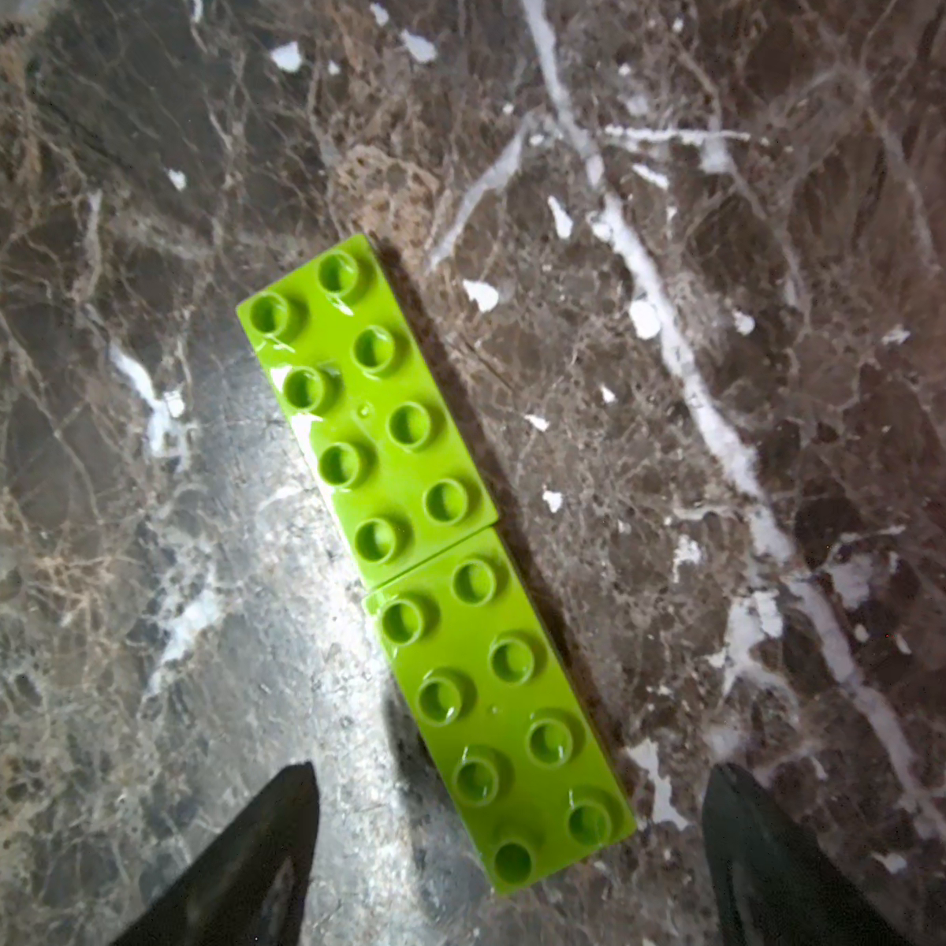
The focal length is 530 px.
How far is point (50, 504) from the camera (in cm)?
12.6
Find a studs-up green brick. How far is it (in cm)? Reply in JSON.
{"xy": [515, 750], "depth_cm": 10.7}
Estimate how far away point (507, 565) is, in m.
0.108
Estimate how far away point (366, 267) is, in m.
0.110
